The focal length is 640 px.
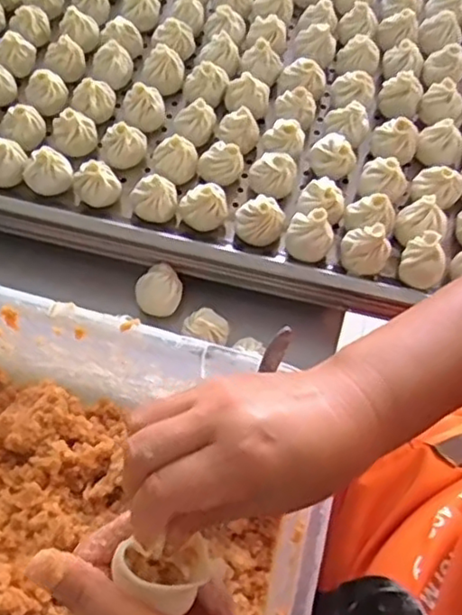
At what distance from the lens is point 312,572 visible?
0.337 metres

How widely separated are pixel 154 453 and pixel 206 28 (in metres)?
0.511

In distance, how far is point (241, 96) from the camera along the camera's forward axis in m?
0.587

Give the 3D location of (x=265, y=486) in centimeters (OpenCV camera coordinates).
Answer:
(1.4, 7.3, 26.2)

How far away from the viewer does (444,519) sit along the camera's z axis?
416 mm

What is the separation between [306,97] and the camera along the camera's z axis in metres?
0.577

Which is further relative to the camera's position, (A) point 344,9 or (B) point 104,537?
(A) point 344,9

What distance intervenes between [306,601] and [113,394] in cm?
21.5

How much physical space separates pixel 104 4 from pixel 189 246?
307 millimetres

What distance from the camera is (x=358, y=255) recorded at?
0.516 m

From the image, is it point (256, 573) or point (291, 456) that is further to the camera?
point (256, 573)

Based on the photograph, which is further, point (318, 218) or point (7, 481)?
point (318, 218)

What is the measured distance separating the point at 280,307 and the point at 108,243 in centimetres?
15.8

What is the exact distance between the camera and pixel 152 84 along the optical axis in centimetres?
61.0

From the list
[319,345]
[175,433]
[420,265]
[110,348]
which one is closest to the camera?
[175,433]

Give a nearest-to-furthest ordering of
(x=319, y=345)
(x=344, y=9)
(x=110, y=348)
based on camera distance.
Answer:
(x=110, y=348) → (x=319, y=345) → (x=344, y=9)

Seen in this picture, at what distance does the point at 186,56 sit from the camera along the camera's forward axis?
639 millimetres

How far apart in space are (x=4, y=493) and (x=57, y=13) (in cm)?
47.9

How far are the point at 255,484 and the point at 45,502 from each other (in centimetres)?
21.7

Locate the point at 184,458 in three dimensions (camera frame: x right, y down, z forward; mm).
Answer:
(-19, 61, 260)

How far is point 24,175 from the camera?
54.1 cm

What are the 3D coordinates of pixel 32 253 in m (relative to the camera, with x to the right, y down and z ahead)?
(-0.190, -0.051, 0.601)

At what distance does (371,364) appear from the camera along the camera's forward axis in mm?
304
